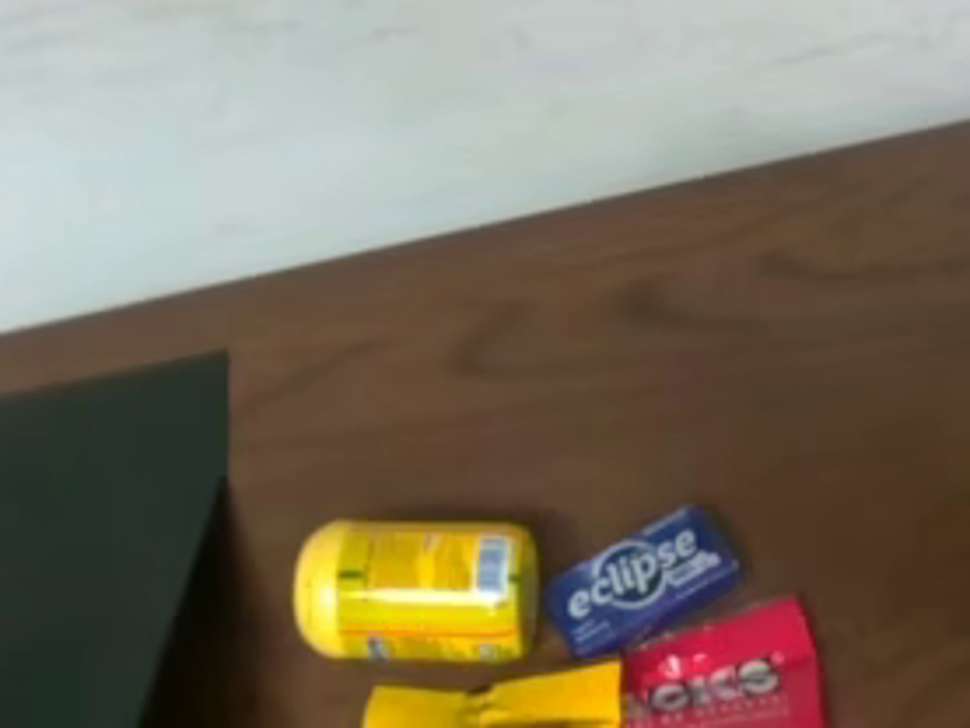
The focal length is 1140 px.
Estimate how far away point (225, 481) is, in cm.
55.0
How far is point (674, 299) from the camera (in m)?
0.584
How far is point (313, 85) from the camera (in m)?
0.567
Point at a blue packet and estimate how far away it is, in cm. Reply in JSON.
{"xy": [667, 568], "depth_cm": 47.5}
